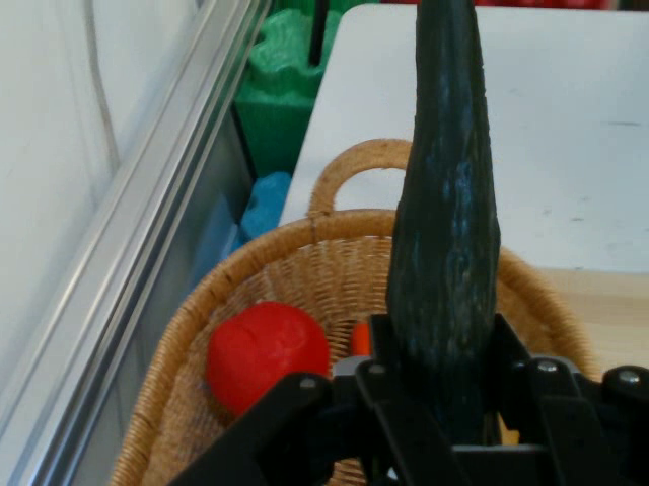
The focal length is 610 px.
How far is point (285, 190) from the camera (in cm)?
79.9
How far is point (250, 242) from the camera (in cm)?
41.6
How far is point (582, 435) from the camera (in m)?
0.104
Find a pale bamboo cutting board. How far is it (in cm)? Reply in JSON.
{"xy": [609, 301], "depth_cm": 45.8}
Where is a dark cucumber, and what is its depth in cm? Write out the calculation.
Position in the image: (447, 232)
Edges: (397, 218), (497, 223)
Span in the image = √((497 − 397)² + (223 − 218)²) = 100 px
Physical span ≈ 2.6 cm
Distance from the camera = focal length × physical span ÷ span in the image = 610 × 2.6 ÷ 100 = 15.9 cm
